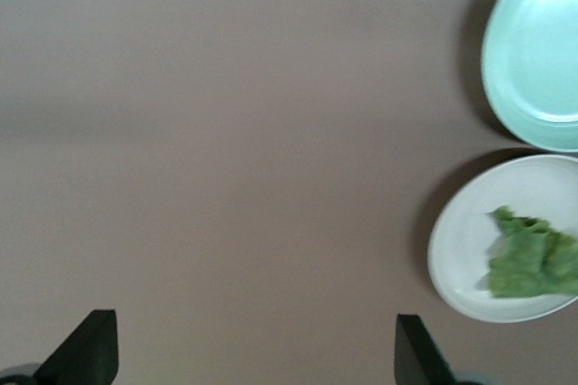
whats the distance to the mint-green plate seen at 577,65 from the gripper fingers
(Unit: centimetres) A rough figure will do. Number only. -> 40
